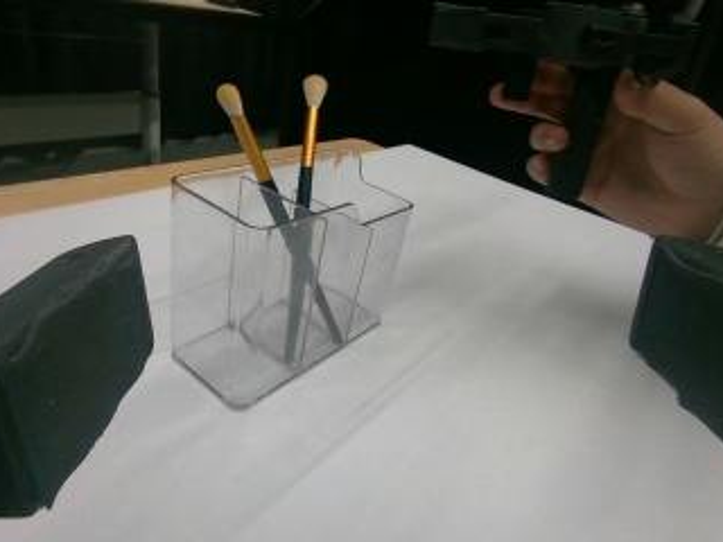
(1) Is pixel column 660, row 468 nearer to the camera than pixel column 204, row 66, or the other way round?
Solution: pixel column 660, row 468
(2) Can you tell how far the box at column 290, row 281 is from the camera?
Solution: about 22.5 cm
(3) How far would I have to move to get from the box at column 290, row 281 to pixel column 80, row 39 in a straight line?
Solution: about 199.4 cm
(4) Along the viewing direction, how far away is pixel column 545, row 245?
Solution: about 52.1 cm
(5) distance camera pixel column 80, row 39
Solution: about 174.4 cm
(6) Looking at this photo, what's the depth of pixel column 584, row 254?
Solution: about 52.1 cm
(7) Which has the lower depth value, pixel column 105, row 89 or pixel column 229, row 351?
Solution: pixel column 229, row 351
